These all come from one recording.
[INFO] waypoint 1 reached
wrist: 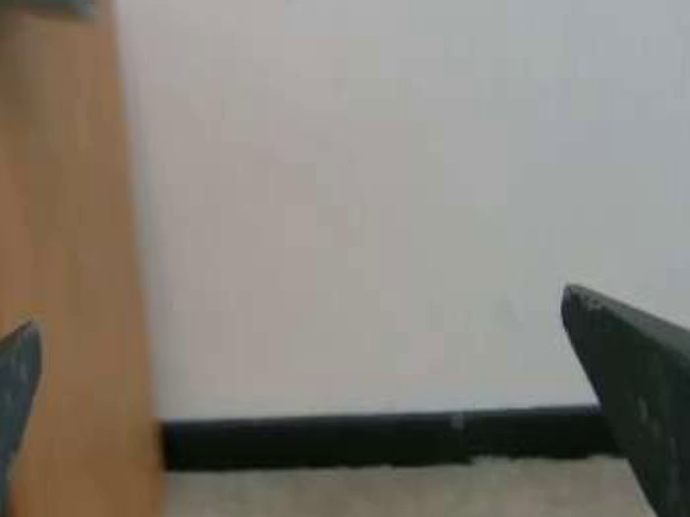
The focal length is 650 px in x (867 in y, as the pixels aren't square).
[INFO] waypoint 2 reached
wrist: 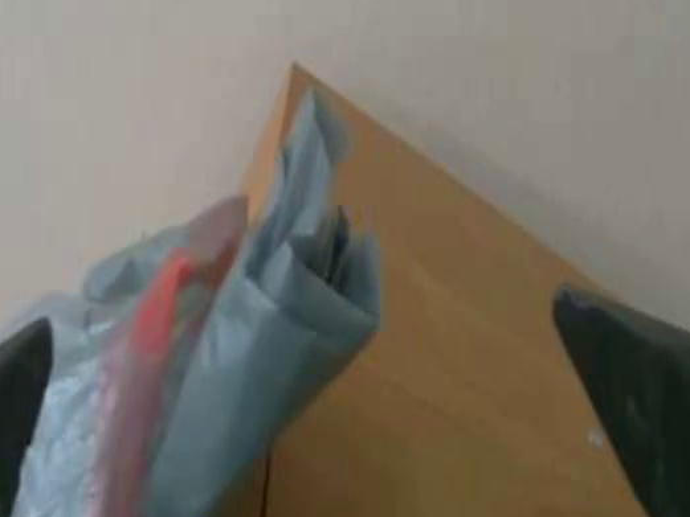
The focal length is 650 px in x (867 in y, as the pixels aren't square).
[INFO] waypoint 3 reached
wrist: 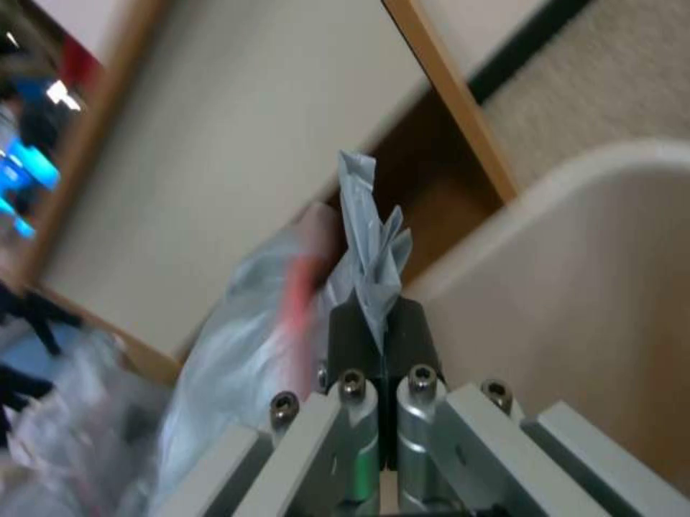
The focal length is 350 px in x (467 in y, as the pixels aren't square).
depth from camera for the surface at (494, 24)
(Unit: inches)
24.8
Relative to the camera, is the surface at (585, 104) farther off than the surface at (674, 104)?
yep
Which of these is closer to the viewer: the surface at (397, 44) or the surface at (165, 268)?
surface at (397, 44)
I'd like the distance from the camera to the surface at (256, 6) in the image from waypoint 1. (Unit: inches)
26.2
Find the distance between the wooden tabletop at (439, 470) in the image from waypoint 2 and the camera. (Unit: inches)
8.6
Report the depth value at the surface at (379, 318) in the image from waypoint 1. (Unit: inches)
31.3
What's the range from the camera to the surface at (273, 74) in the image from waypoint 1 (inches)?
27.1
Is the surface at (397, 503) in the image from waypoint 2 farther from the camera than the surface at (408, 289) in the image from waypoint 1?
nope
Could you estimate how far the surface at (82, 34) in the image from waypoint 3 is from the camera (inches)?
22.6
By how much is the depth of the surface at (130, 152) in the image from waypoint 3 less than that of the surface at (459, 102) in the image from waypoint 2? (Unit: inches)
7.2
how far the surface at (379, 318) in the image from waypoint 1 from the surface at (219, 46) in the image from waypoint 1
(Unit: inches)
12.1
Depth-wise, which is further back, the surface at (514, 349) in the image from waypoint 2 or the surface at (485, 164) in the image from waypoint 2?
surface at (485, 164) in the image from waypoint 2
